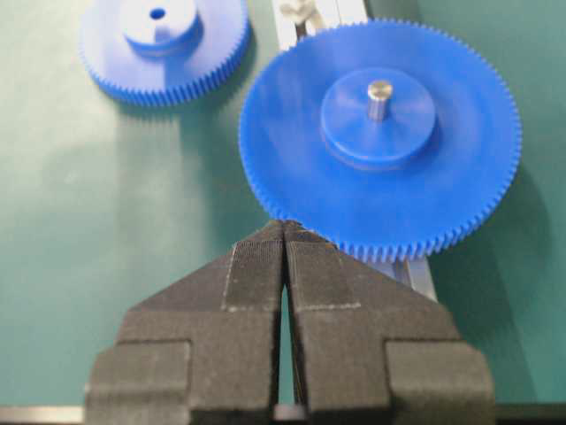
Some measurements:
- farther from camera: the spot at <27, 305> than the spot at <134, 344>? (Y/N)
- Y
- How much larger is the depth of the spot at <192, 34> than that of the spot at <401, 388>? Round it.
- 32 centimetres
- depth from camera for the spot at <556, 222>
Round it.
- 33 centimetres
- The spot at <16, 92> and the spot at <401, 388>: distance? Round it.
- 40 centimetres
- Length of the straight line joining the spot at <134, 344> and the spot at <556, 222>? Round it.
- 31 centimetres
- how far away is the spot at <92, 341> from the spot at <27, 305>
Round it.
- 5 centimetres
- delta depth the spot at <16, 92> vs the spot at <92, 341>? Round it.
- 8 centimetres
